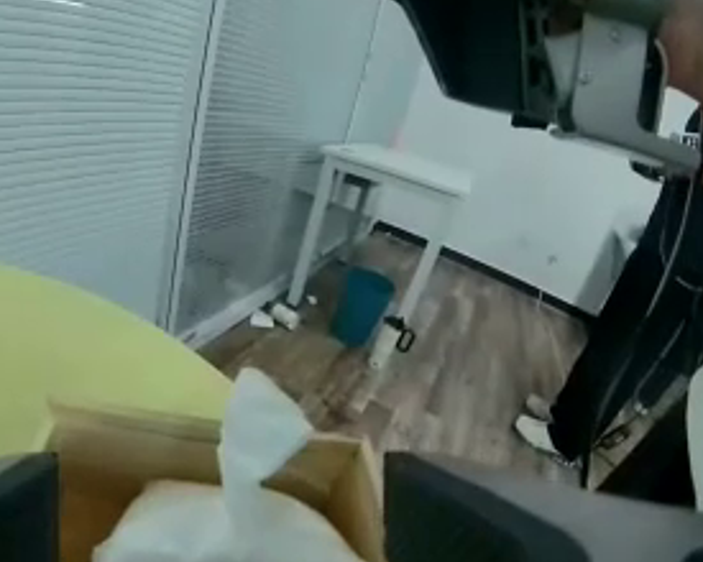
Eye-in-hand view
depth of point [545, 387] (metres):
1.75
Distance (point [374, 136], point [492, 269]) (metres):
1.25
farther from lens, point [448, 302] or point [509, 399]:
point [448, 302]
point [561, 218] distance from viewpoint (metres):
2.40
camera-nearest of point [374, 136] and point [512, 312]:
point [374, 136]
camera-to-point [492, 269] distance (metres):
2.65
